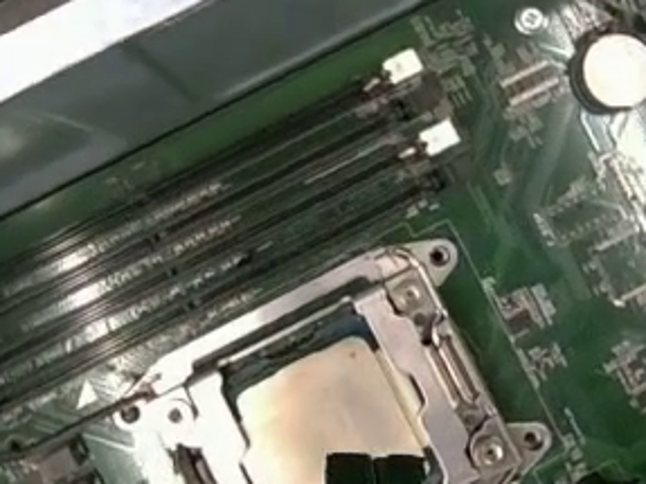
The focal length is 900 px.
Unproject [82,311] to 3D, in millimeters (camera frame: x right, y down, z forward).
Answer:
(-65, 18, 244)

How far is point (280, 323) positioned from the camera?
244 millimetres

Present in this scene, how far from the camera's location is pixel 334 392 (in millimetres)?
239

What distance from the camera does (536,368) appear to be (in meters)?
0.248

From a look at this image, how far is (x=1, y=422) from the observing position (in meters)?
0.246

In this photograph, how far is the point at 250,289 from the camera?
0.245m

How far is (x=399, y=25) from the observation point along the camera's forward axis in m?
0.242

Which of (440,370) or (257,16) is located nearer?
(257,16)

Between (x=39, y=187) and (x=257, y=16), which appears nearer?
(x=257, y=16)

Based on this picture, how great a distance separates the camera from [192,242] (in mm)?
243

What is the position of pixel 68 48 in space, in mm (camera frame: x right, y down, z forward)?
(-28, -21, 95)

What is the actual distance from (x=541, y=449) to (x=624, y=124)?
0.300 feet

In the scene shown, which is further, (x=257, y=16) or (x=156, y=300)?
(x=156, y=300)

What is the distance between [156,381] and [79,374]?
2.1cm

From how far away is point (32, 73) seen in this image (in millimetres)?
95

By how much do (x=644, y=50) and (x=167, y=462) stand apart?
0.170 metres

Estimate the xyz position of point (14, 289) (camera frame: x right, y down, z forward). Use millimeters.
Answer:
(-83, 12, 243)

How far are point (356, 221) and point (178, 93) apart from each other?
65mm

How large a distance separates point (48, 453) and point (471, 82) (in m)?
0.151

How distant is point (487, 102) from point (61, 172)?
11.7cm

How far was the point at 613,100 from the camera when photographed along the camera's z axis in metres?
0.238
